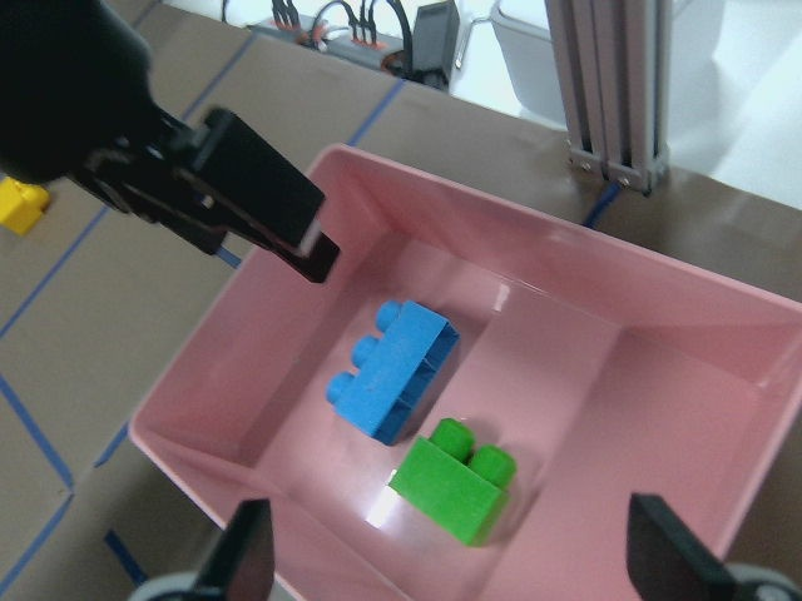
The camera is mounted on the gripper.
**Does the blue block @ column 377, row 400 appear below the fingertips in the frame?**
no

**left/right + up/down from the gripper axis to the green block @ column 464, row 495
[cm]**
right: 2.4, then down: 7.8

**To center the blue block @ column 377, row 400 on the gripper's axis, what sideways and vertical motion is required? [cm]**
left: 3.1, then down: 3.2

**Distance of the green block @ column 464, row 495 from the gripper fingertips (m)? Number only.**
0.205

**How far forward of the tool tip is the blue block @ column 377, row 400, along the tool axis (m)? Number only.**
0.235

